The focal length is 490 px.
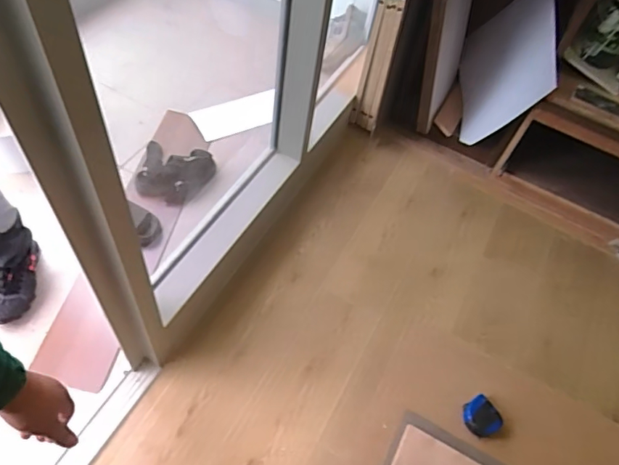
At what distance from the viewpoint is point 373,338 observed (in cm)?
129.6

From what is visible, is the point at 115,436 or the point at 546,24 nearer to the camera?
the point at 115,436

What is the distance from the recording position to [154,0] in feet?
6.824

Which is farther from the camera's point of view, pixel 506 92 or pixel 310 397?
pixel 506 92

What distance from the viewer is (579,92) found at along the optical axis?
141.1 centimetres

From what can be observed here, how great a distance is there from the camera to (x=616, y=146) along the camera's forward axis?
4.811 feet

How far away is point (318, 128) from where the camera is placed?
1.700m

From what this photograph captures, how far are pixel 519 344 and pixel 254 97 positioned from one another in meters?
1.253

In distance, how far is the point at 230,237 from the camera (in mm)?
1340

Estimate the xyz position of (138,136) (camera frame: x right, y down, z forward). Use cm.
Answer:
(-61.4, -34.5, 174.8)

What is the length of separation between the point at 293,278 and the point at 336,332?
8.25 inches

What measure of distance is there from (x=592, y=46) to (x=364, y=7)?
0.820 m

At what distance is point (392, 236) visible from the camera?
156.2 centimetres

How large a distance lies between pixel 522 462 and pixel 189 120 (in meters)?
1.513

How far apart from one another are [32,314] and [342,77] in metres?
1.228

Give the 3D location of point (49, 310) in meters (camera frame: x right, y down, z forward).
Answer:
(-0.719, 0.216, 1.348)

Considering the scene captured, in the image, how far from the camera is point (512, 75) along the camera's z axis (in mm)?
1479

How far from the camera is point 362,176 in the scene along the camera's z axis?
1.655 metres

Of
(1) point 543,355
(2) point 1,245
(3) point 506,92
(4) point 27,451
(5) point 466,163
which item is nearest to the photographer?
(4) point 27,451

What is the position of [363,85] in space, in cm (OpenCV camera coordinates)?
(18.7, -50.5, 167.7)

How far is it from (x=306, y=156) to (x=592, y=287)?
0.988 metres

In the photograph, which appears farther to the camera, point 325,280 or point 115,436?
point 325,280

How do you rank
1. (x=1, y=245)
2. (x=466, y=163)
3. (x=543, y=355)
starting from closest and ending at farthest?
1. (x=1, y=245)
2. (x=543, y=355)
3. (x=466, y=163)
